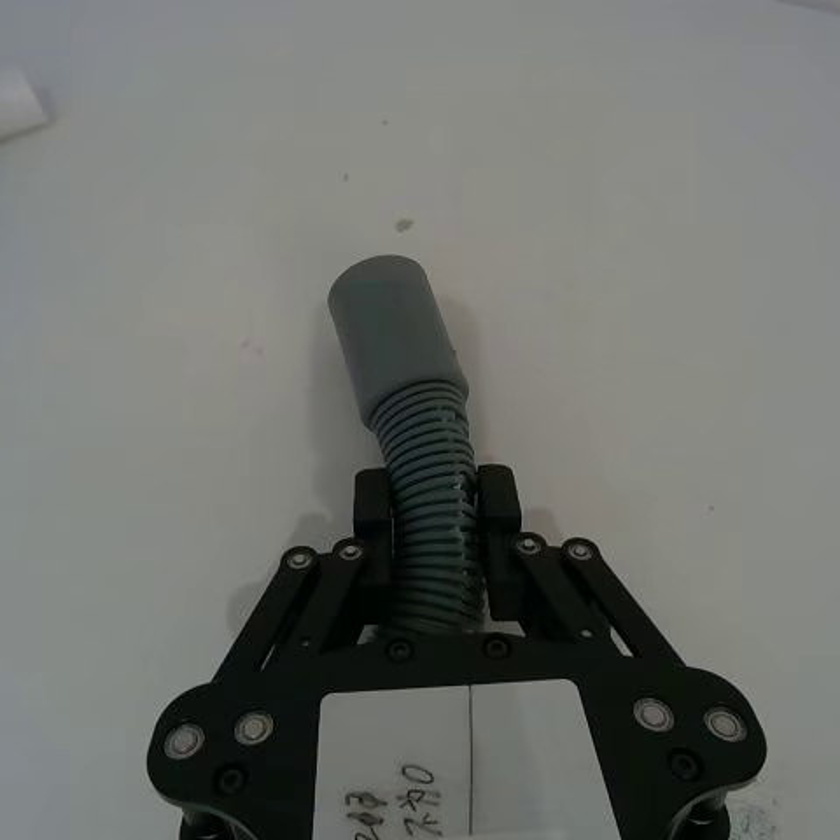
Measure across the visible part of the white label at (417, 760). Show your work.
Real span ~ 4.1 cm
Edge pixels: (317, 760), (595, 760)
Apparent span = 595 - 317 = 278 px
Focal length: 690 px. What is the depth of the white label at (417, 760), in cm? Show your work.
Distance = focal length * real span / apparent span = 690 * 4.1 / 278 = 10.2 cm
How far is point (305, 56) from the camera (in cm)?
23.3
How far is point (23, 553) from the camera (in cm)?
16.3
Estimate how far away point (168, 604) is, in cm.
15.5
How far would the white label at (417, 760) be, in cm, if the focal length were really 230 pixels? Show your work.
Distance = focal length * real span / apparent span = 230 * 4.1 / 278 = 3.4 cm
